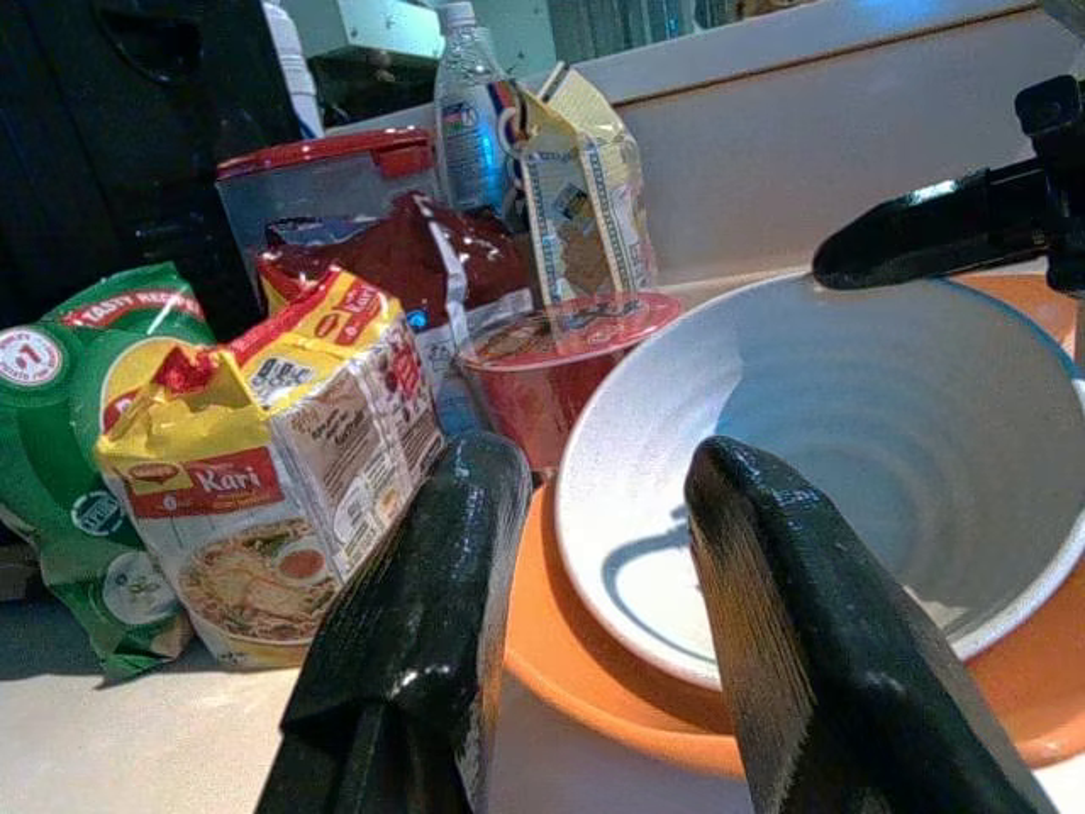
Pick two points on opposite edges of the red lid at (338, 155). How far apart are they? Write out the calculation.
Actual span ≈ 14.6 cm
Edges: (220, 164), (428, 149)
Apparent span = √((428 − 220)² + (164 − 149)²) = 209 px
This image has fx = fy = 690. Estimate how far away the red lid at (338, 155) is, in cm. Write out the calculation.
Distance = focal length × actual span ÷ apparent span = 690 × 14.6 ÷ 209 = 48.2 cm
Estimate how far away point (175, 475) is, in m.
0.26
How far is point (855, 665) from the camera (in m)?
0.06
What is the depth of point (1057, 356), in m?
0.20
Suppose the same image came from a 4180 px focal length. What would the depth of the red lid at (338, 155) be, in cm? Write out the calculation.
Distance = focal length × actual span ÷ apparent span = 4180 × 14.6 ÷ 209 = 292.0 cm
